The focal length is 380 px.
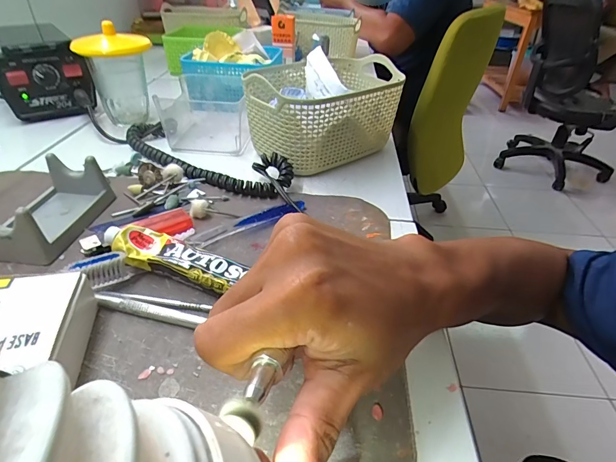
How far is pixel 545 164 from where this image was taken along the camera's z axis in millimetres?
2010

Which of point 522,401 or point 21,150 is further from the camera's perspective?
point 522,401

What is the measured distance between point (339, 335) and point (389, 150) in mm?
363

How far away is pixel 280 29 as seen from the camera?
653mm

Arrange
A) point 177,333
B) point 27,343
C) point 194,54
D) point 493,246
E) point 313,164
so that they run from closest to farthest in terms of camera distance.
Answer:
point 27,343 < point 177,333 < point 493,246 < point 313,164 < point 194,54

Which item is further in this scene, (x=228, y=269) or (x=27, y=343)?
(x=228, y=269)

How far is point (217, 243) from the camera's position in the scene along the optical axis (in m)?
0.296

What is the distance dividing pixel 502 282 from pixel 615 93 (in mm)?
1940

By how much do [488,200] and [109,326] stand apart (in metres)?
2.211

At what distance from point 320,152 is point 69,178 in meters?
0.227

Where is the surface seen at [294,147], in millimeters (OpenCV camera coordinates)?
(-13, -81, 370)

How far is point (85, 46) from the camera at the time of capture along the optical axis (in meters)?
0.432

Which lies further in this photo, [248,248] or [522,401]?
[522,401]

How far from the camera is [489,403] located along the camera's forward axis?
1023 millimetres

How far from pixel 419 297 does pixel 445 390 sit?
63 millimetres

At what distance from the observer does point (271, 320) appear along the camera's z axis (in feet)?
0.460

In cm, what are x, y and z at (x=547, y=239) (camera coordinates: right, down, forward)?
(104.3, 3.7, 166.4)

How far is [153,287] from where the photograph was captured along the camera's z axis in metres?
0.258

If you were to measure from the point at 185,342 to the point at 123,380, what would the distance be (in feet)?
0.118

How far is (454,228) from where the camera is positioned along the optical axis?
1.680m

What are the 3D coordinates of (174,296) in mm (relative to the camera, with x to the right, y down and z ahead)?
(-87, 43, 247)

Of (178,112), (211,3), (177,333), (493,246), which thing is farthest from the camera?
(211,3)

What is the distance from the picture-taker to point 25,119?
1.583ft
